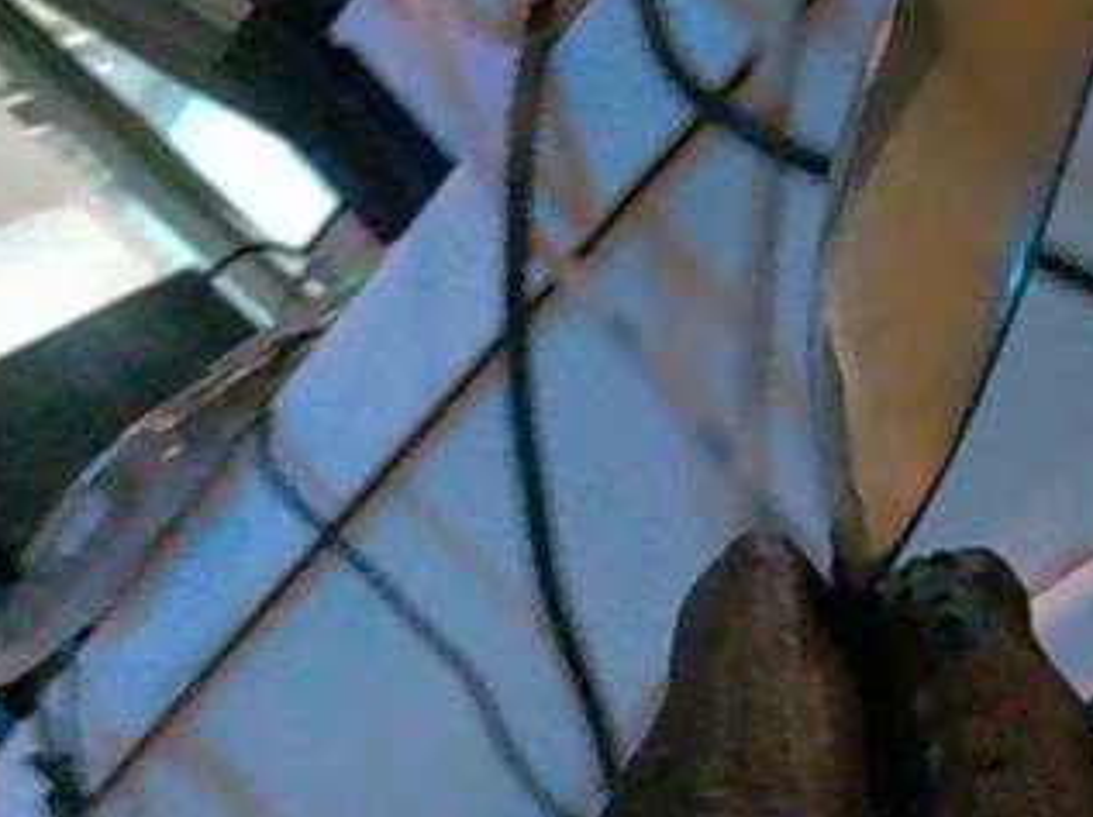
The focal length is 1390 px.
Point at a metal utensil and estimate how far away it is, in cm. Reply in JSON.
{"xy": [974, 105], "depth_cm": 9.0}
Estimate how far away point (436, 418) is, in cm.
38.1
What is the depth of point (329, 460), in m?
0.392
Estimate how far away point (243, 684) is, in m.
0.453
